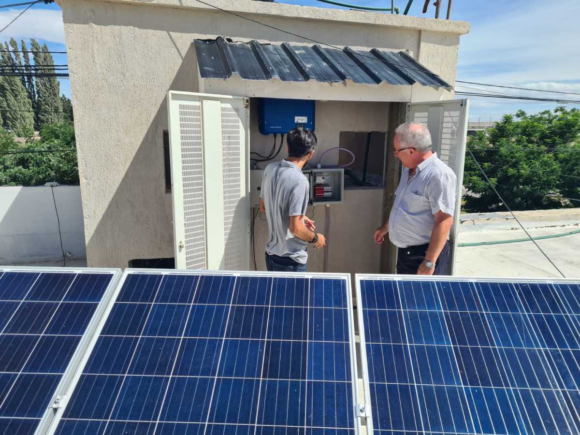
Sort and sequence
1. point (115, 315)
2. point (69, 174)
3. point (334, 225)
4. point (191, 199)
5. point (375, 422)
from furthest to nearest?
point (69, 174) → point (334, 225) → point (191, 199) → point (115, 315) → point (375, 422)

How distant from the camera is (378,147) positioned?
5469 millimetres

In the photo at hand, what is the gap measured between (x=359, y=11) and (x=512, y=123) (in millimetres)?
16546

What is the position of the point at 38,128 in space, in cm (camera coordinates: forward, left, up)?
(3781, 2377, 838)

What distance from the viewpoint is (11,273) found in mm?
2164

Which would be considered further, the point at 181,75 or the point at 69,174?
the point at 69,174

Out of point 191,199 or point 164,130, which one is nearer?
point 191,199

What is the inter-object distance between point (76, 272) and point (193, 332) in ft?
2.60

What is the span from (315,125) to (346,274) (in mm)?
3164

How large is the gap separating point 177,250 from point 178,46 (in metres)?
2.31

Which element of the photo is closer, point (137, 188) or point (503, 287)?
point (503, 287)

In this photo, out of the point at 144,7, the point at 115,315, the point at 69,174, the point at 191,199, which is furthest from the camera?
the point at 69,174

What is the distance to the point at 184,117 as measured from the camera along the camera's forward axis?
319 cm

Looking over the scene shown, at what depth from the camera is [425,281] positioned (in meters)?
2.06

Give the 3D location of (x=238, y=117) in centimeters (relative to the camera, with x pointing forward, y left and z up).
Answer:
(366, 47, 91)

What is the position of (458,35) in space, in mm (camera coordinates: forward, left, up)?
(4844, -2044, 2208)

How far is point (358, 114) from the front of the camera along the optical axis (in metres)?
5.03

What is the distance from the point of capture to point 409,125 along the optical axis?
3131 millimetres

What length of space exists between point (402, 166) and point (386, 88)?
0.97m

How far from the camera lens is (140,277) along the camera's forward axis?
212 cm

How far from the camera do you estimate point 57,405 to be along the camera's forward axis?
161cm

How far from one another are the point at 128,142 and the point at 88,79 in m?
0.72

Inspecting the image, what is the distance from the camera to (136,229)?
15.1 ft
